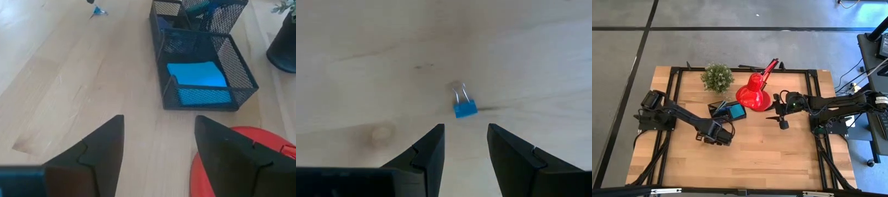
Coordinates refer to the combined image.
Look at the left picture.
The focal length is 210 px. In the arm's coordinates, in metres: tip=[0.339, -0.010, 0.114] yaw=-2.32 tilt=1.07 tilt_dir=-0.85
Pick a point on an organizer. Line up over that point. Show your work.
Organizer: at (243, 93)
Spot straight below the gripper: (124, 194)
Offset right in the picture ≈ 0.140 m
Offset up in the picture ≈ 0.112 m
Picture right, in the arm's axes = (cos(yaw), sin(yaw)) = (cos(-2.32), sin(-2.32)) = (-0.681, -0.732)
Picture up, in the arm's axes = (-sin(yaw), cos(yaw)) = (0.732, -0.681)
Move = offset right × picture right + offset up × picture up = 0.140 × (-0.681, -0.732) + 0.112 × (0.732, -0.681) = (-0.013, -0.179) m
New position = tip + move = (0.339, -0.010) + (-0.013, -0.179) = (0.326, -0.189) m
Distance to move = √((-0.013)² + (-0.179)²) = 0.179 m
Lined up to begin with (within 0.02 m)? 0.179 ≥ 0.02, so no
